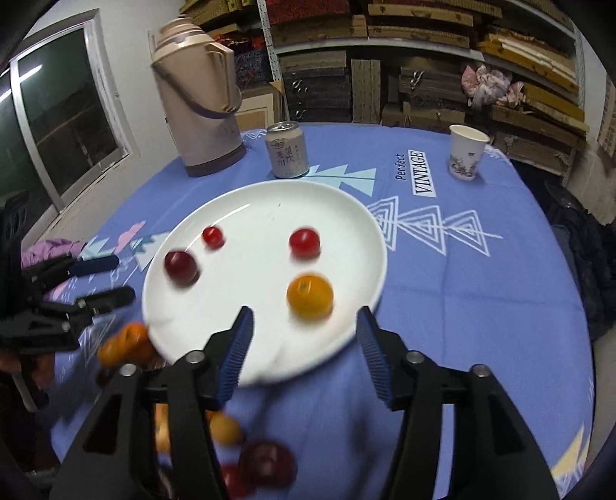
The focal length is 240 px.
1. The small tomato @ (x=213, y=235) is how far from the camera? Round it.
approximately 27 cm
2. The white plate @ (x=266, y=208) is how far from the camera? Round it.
approximately 31 cm
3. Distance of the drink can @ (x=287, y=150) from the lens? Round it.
approximately 35 cm
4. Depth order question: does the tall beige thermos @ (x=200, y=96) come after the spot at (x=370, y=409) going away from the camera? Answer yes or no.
yes
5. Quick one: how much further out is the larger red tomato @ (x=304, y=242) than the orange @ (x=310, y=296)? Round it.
approximately 5 cm
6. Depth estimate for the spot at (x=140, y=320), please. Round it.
approximately 23 cm
